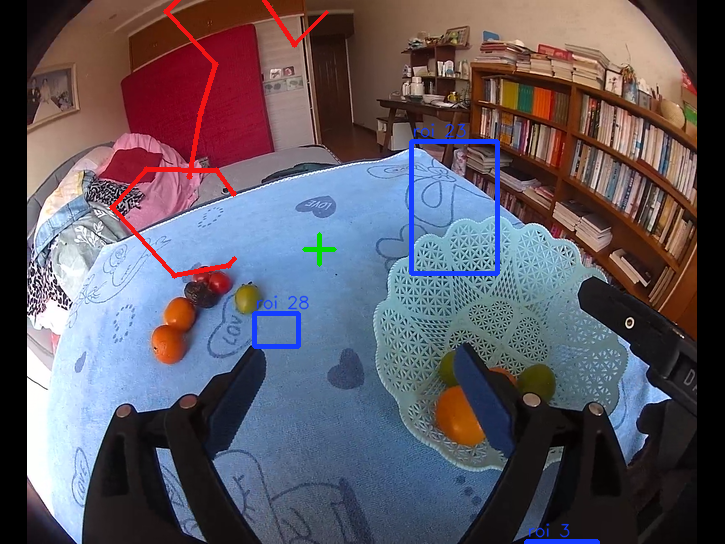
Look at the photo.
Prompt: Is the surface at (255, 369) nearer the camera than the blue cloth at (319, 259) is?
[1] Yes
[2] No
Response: 1

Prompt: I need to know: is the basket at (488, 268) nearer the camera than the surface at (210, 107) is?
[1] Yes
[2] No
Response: 1

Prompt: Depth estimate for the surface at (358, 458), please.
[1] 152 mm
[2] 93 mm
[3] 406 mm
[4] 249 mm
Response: 1

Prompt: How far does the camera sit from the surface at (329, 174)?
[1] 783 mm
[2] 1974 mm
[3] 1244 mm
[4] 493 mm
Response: 4

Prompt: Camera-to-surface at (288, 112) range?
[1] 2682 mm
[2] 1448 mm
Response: 1

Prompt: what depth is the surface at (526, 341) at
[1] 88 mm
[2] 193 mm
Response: 2

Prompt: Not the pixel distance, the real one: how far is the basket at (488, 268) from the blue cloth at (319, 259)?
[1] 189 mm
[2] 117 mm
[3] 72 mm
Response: 1

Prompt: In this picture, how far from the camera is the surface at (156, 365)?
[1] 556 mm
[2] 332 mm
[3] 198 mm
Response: 3

